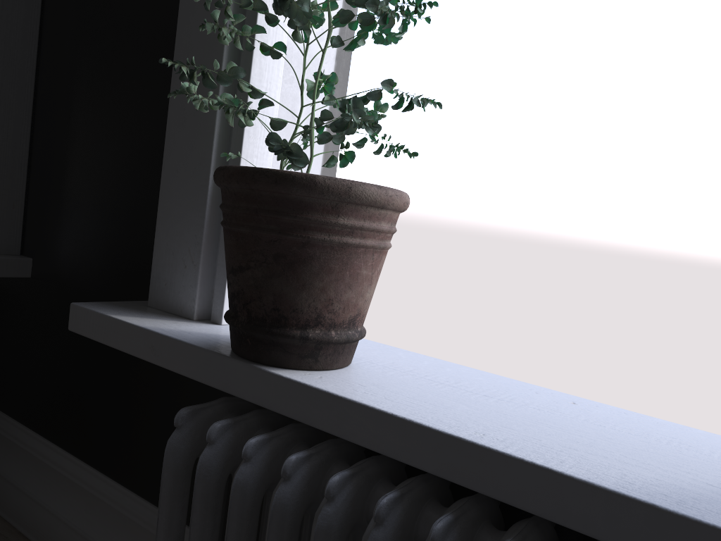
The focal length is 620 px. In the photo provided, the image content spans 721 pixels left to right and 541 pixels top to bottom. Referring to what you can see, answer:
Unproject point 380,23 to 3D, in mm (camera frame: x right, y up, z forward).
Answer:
(33, 422, 1017)

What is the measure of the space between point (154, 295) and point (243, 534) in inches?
28.1

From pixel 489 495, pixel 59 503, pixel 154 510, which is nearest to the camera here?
pixel 489 495

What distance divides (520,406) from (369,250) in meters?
0.38

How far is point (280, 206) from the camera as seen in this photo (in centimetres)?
104

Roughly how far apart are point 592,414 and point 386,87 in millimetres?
679

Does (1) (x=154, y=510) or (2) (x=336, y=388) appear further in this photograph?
(1) (x=154, y=510)

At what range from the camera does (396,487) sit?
928 millimetres

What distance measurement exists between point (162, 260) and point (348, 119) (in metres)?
0.71

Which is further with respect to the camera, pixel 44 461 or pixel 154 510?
pixel 44 461

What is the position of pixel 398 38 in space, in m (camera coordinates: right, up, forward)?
(0.08, 0.49, 1.26)

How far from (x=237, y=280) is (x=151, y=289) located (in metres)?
0.51

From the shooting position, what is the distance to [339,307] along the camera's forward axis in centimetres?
111

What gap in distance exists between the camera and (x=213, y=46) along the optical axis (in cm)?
140

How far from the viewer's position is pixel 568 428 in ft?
3.23

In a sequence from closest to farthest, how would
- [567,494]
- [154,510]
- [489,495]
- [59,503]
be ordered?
[567,494], [489,495], [154,510], [59,503]

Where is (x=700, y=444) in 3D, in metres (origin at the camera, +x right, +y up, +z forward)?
(0.54, -0.26, 1.00)

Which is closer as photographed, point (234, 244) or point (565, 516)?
point (565, 516)

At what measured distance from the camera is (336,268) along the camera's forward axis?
1078 millimetres

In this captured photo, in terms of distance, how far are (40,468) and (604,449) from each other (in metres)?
1.88

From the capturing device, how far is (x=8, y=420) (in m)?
2.24

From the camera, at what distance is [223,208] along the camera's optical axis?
112 cm

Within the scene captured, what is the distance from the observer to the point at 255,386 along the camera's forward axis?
1102 mm
